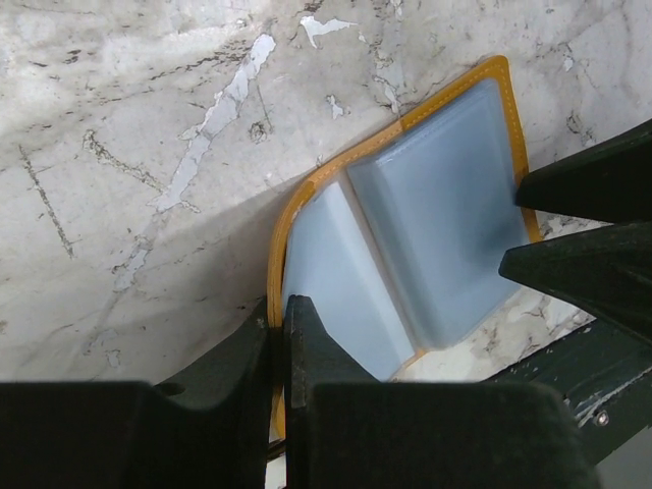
The range from the camera to the spot at pixel (279, 98) is 14 cm.
Comparing the spot at pixel (463, 195) with the spot at pixel (490, 411), the nearer to the camera is the spot at pixel (490, 411).
The spot at pixel (589, 214) sits 19 cm from the camera.
